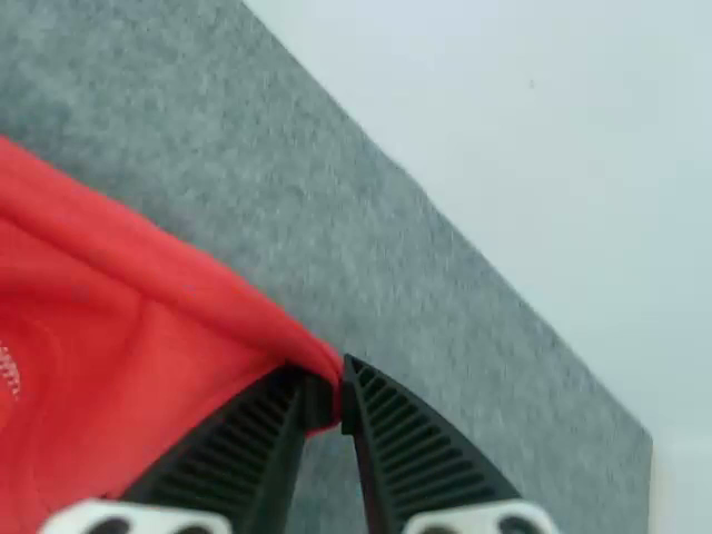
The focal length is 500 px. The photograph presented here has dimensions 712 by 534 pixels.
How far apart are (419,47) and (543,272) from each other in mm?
219

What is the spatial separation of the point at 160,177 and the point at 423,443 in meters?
0.253

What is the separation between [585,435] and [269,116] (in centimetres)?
40.8

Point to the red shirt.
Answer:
(100, 346)

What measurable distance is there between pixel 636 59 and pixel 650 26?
0.020 meters

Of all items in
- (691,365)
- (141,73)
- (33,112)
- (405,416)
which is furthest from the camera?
(691,365)

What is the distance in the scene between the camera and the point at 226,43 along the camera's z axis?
35.1 cm

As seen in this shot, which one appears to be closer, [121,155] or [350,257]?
[121,155]

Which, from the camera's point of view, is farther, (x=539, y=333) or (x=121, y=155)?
(x=539, y=333)

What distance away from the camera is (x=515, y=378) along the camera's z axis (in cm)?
44.4

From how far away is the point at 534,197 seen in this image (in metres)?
0.387

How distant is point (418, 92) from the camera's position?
36.8 cm

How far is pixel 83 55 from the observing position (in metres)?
0.286

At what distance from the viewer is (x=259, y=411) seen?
0.347 feet

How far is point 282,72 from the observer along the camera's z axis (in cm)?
37.5

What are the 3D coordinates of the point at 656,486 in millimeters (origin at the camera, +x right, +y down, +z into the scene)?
(285, 216, 495)

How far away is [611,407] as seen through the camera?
0.522 metres

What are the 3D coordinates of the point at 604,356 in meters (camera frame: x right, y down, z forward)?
(0.223, 0.084, 0.473)
